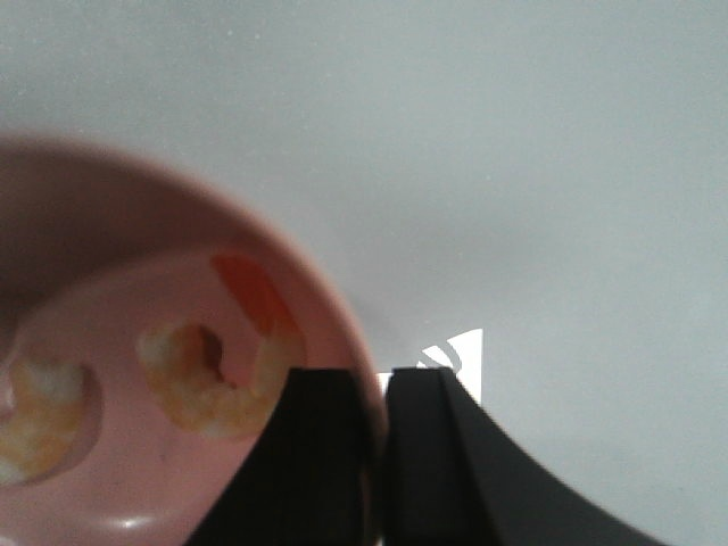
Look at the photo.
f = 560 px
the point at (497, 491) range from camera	0.072 meters
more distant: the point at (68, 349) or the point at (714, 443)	The point at (714, 443)
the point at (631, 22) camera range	0.163 meters
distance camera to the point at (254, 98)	0.157 meters
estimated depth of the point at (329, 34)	0.157 meters
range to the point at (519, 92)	0.163 meters
